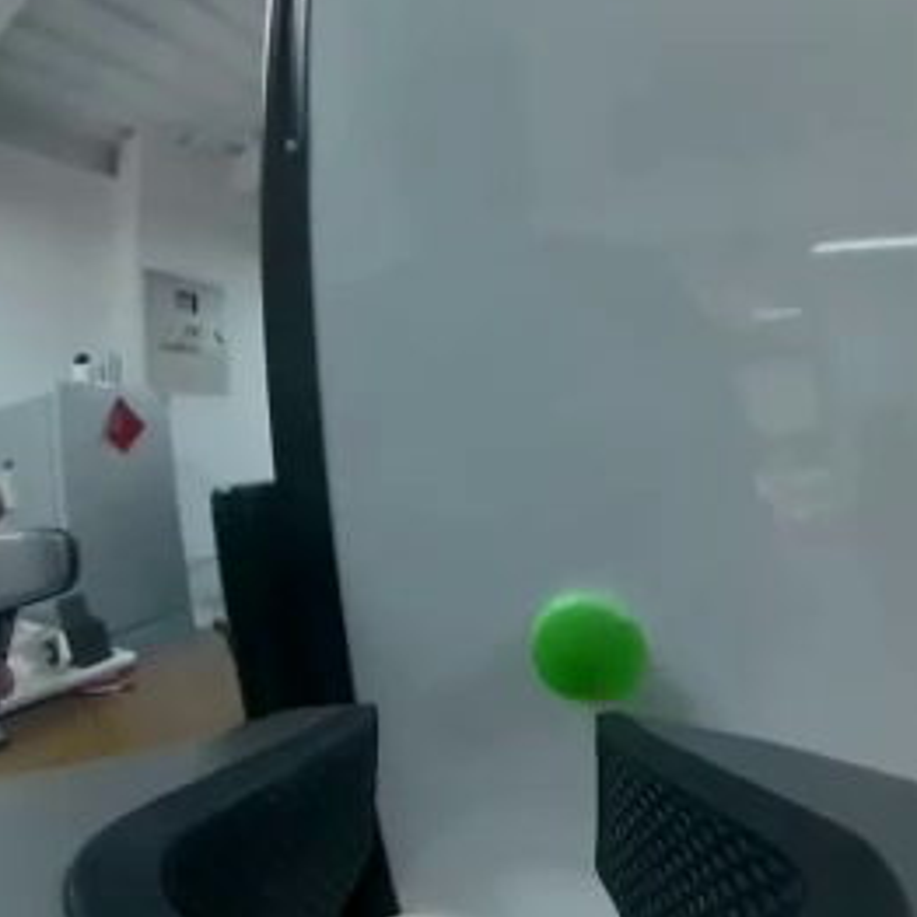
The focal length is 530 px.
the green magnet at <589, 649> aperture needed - 2.9 centimetres
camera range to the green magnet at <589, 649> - 13.1 centimetres
